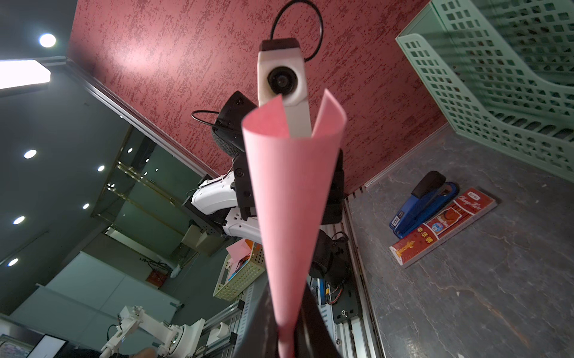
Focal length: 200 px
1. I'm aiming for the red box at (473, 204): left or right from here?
right
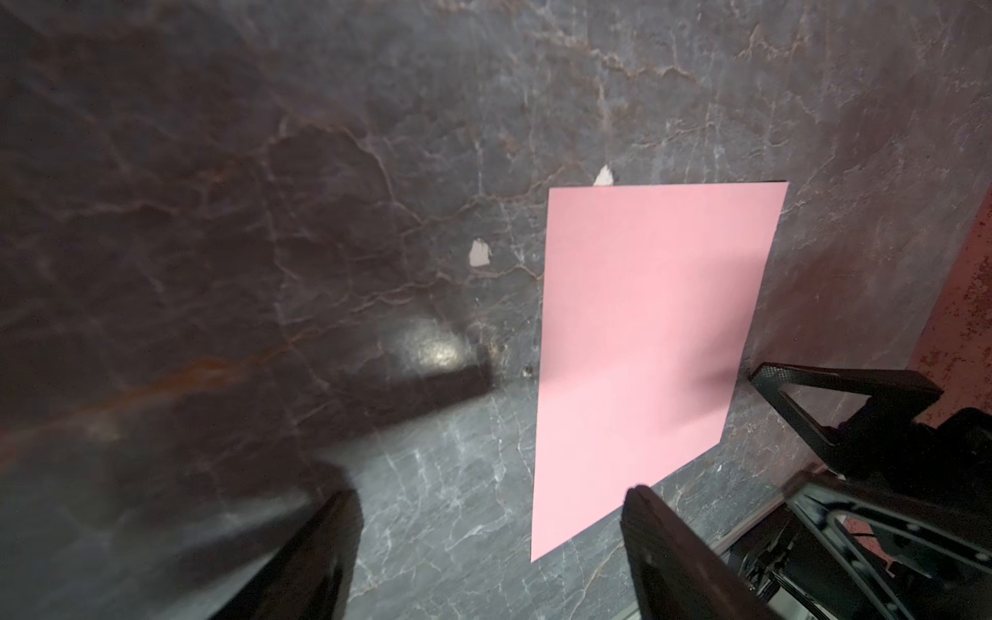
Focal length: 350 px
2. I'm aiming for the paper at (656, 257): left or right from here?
right
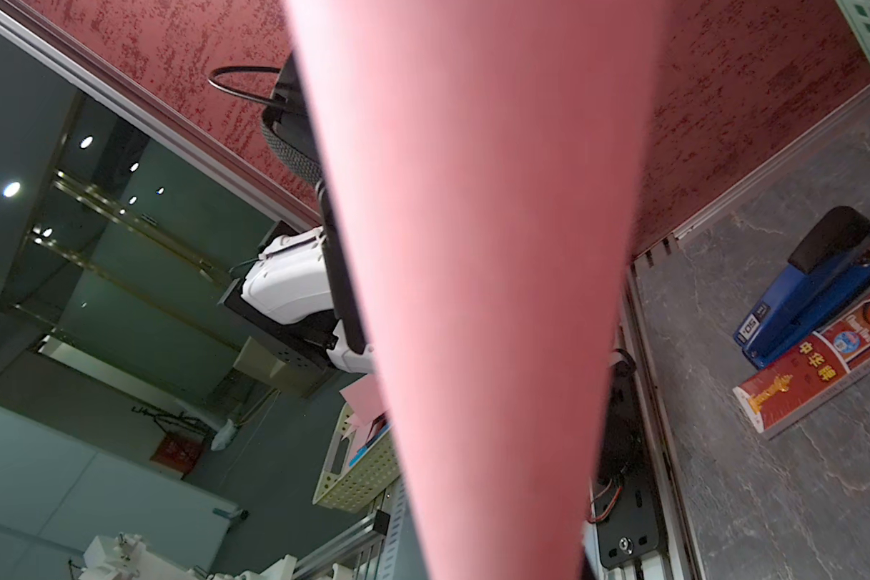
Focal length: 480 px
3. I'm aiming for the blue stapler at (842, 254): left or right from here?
right
